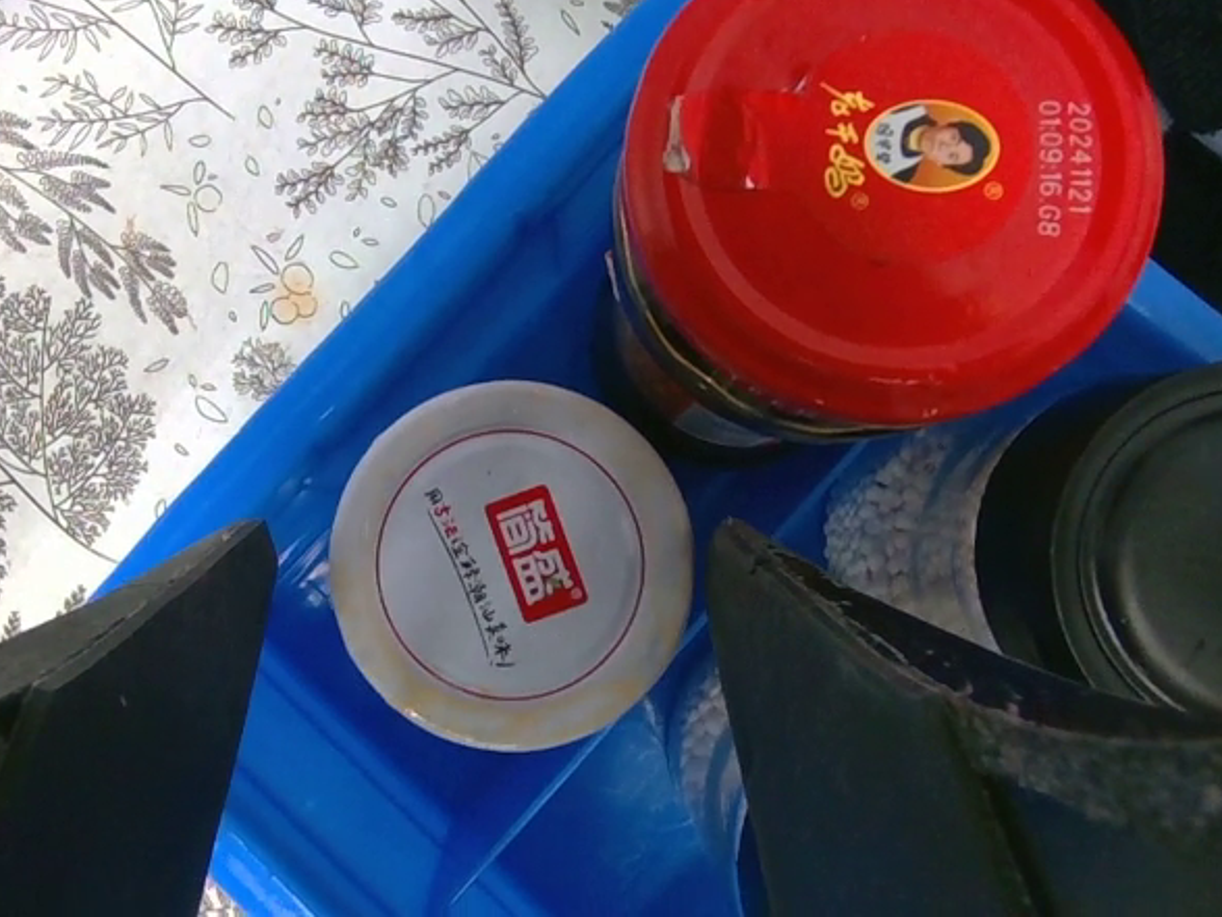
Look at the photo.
> open gripper how much for the white-lidded jar at (514, 564)?
Options: 4 cm | 6 cm | 2 cm | 1 cm
6 cm
> Distance from camera: which is greater, the white-lidded jar at (514, 564) or the red-lidded jar at (888, 169)?
Options: the white-lidded jar | the red-lidded jar
the white-lidded jar
